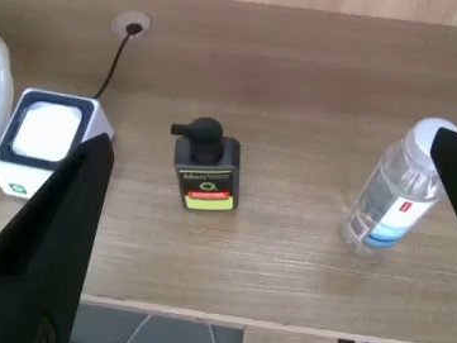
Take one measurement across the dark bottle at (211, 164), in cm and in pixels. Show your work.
Actual size ≈ 6.1 cm
Edges: (175, 164), (238, 164)
Size in pixels = 238 - 175 = 63 px
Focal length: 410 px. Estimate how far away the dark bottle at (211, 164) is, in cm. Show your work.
Depth = focal length × actual size / size in pixels = 410 × 6.1 / 63 = 39.7 cm
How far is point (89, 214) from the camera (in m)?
0.106
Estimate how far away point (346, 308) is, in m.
0.437
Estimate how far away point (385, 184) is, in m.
0.350
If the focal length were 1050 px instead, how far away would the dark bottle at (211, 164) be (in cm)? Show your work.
Depth = focal length × actual size / size in pixels = 1050 × 6.1 / 63 = 101.7 cm
